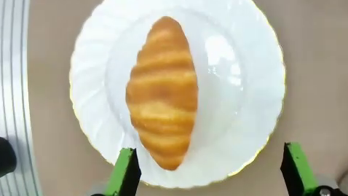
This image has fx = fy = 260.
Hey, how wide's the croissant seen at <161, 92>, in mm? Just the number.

65

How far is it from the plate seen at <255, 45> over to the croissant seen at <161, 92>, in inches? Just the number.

4.0

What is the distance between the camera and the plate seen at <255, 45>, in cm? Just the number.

25.4

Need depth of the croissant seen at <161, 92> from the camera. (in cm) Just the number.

22.2

